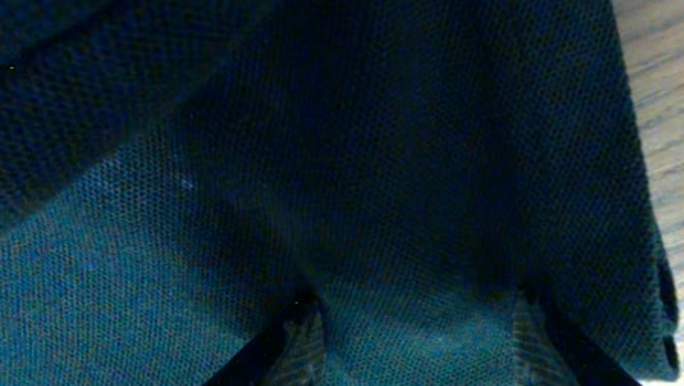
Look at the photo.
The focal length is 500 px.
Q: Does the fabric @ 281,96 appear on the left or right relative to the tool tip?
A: left
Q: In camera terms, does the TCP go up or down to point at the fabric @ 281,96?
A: up
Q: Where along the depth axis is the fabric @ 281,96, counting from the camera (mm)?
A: 78 mm
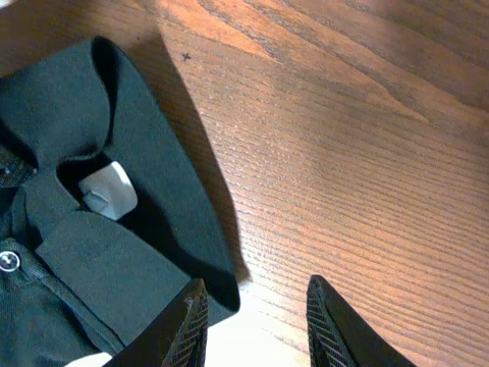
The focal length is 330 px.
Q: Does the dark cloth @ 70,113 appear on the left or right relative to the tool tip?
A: left
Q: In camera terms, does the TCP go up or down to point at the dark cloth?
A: up
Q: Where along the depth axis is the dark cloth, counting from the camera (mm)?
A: 180 mm
